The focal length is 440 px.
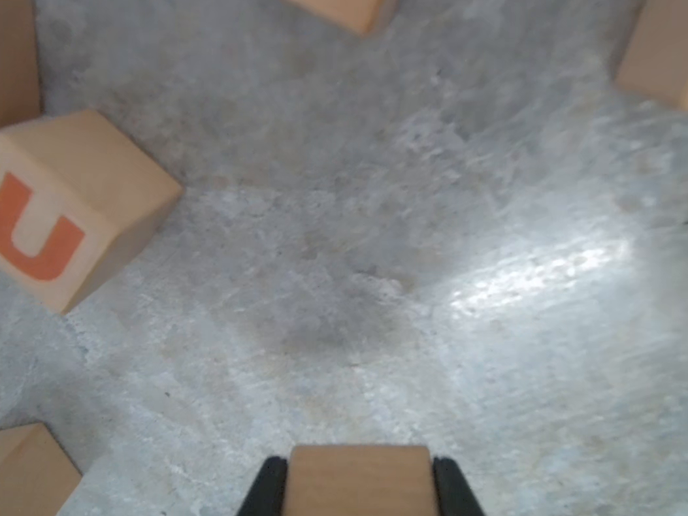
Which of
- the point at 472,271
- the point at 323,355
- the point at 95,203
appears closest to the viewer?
the point at 95,203

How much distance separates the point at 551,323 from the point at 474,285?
0.02 meters

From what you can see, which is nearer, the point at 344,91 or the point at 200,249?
the point at 344,91

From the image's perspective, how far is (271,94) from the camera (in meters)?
0.11

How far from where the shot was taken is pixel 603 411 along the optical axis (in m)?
0.13

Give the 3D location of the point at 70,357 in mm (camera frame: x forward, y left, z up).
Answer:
(159, 93, -31)

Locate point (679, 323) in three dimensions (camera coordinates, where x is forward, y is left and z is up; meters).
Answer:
(0.113, -0.090, -0.016)

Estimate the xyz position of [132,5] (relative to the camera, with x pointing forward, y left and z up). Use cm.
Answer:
(10.4, 5.0, 5.6)

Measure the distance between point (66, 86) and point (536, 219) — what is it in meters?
0.12

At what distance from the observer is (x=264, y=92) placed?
107 millimetres

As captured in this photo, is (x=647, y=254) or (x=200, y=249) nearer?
(x=647, y=254)

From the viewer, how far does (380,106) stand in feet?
0.34

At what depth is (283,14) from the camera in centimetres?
9.9

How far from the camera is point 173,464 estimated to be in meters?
0.17

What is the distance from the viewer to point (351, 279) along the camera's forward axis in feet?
0.41

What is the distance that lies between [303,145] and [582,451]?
0.402 feet

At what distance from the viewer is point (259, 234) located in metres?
0.12

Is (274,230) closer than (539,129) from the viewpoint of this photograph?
No

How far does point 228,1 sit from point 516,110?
0.07 meters

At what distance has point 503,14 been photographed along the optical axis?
90mm

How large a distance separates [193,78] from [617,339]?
0.13 m

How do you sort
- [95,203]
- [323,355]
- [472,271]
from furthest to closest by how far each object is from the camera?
[323,355], [472,271], [95,203]

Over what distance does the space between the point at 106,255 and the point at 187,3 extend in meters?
0.06
